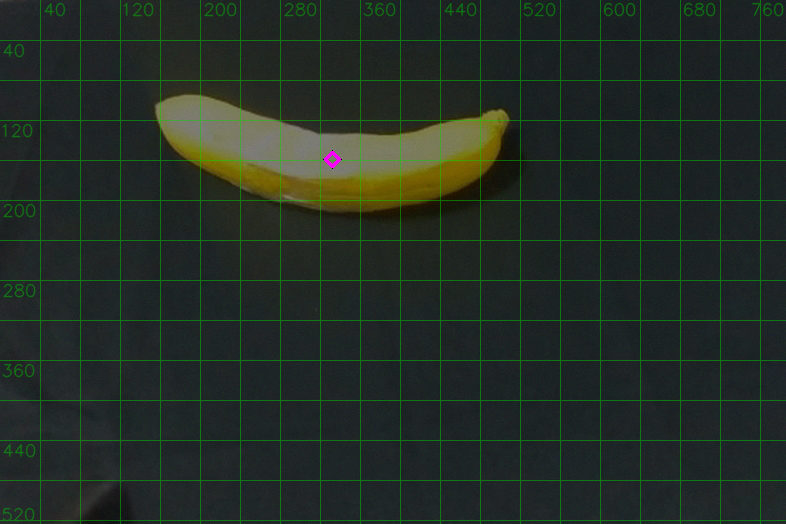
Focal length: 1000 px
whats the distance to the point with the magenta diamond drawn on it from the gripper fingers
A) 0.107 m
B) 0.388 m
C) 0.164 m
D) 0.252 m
B
